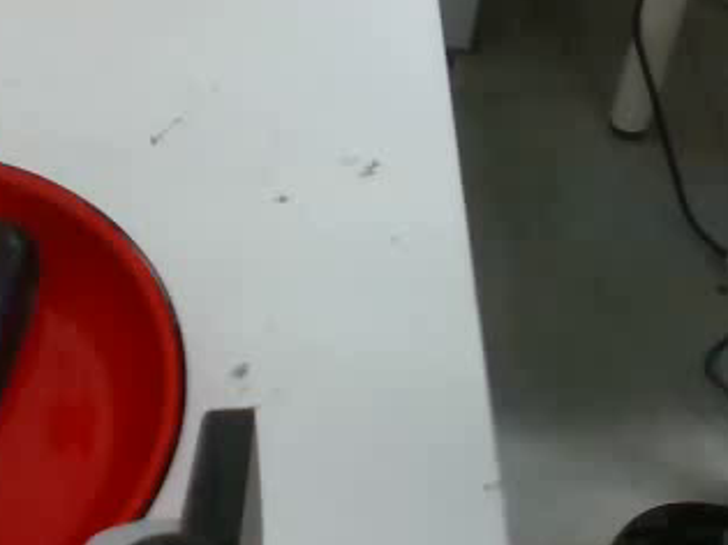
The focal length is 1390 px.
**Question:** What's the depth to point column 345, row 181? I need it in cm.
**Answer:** Approximately 65.6 centimetres.

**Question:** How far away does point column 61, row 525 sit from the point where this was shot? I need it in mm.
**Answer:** Maybe 528 millimetres.

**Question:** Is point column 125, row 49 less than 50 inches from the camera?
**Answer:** yes

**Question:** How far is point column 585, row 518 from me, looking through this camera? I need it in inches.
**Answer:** The camera is 52.0 inches from point column 585, row 518.

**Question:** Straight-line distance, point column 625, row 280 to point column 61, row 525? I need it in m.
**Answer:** Best guess: 1.061 metres.

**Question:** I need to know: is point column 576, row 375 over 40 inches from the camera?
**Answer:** yes

